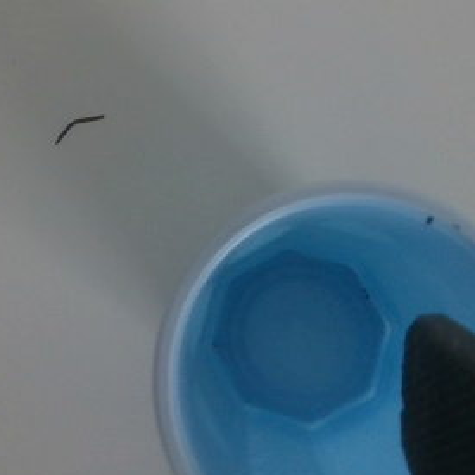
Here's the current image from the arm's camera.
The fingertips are 103 mm off the table.
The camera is 226 mm above the table.
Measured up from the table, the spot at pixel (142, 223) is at 0 mm.
